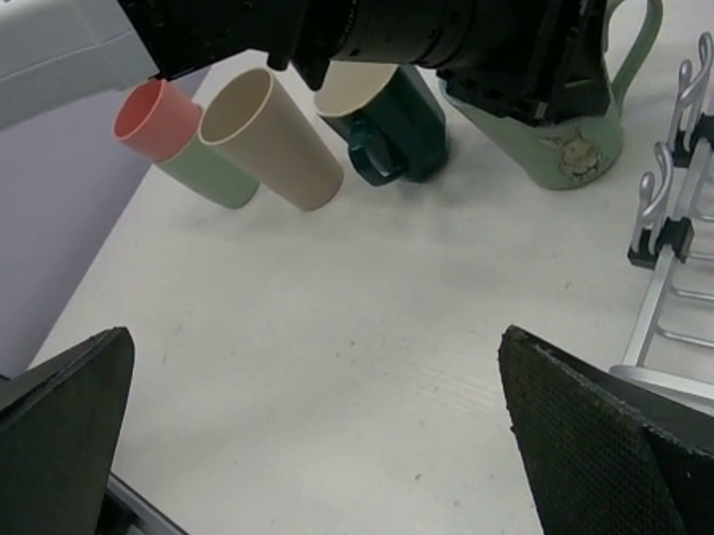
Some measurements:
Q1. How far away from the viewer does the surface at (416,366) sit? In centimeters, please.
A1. 46.0

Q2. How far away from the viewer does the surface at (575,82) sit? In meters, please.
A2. 0.347

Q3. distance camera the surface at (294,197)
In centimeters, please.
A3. 59.6

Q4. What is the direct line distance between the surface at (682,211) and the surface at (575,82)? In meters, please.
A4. 0.088

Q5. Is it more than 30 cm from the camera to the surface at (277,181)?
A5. Yes

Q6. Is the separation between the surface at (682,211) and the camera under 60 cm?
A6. Yes

